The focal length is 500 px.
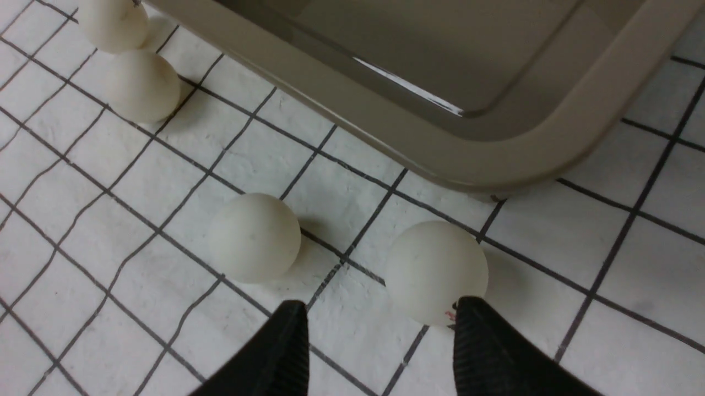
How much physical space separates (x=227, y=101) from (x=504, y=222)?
0.17m

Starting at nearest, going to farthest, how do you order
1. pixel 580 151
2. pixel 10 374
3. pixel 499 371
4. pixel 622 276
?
pixel 499 371 < pixel 580 151 < pixel 622 276 < pixel 10 374

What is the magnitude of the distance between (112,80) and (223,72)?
6.2cm

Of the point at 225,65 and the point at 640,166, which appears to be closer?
the point at 640,166

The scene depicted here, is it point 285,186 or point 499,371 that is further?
point 285,186

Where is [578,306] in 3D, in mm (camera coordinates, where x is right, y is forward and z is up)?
(85, 199, -39)

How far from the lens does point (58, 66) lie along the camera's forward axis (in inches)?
13.62

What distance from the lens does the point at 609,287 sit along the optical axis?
0.20 meters

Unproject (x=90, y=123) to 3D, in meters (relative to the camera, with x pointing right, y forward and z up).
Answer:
(-0.171, 0.314, 0.052)

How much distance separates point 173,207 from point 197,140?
4.2cm

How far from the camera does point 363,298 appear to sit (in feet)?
0.73

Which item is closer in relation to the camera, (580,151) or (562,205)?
(580,151)

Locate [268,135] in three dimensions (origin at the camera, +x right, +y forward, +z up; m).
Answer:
(-0.052, 0.276, 0.040)

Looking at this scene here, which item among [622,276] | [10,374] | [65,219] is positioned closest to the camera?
[622,276]

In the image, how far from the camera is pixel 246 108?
0.29 meters

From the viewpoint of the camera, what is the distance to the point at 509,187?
5.27 inches

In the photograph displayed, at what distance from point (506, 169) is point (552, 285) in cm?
9.1

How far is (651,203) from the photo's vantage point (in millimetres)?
210

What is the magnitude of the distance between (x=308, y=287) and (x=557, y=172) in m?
0.13

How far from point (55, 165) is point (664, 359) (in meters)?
0.33

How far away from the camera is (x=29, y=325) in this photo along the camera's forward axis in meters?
0.26

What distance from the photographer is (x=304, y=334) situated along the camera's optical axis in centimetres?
11.3

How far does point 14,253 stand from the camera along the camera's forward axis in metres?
0.28
